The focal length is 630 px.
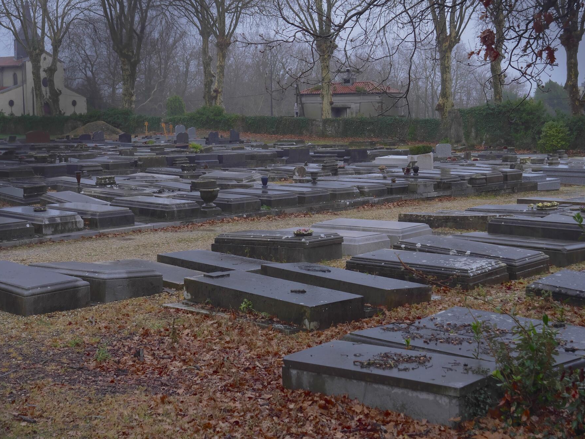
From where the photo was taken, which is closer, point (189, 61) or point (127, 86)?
point (127, 86)

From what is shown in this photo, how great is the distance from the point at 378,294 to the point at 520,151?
100 feet

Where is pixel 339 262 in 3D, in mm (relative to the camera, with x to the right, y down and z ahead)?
(585, 533, 7907)

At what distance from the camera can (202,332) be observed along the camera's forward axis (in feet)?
16.6

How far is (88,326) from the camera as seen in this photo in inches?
209

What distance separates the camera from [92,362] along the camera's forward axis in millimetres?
4417

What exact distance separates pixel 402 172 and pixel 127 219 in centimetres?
928

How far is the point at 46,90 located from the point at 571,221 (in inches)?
2556

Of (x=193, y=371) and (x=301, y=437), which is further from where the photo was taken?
(x=193, y=371)

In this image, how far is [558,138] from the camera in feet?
100

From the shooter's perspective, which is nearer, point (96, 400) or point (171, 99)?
point (96, 400)

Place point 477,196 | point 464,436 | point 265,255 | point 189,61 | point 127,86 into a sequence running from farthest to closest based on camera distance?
point 189,61 > point 127,86 > point 477,196 > point 265,255 > point 464,436

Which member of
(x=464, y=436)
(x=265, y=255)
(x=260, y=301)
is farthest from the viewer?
(x=265, y=255)

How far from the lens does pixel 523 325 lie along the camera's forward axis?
3.99 m

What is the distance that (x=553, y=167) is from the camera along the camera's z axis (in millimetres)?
19881

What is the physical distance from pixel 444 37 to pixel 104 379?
6042 millimetres

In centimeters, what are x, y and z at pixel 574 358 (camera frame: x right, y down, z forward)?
(153, 75, 343)

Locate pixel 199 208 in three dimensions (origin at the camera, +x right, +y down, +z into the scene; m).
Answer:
(-1.78, -0.21, 12.17)

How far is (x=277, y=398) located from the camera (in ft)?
12.0

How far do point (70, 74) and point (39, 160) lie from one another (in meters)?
47.9

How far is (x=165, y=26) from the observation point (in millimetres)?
51395

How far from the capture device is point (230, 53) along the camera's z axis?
7379 centimetres

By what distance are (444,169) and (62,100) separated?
177ft
